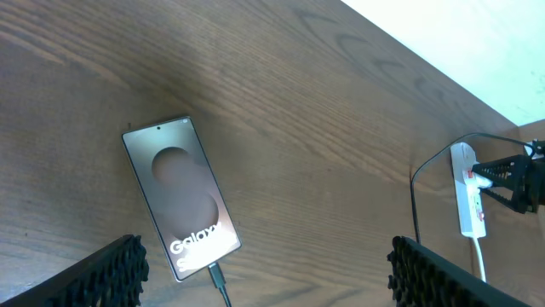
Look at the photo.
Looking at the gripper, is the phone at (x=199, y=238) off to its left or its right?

left

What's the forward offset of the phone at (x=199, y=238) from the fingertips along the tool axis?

~6in

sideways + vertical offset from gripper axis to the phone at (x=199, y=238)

left by 3in, down by 5in

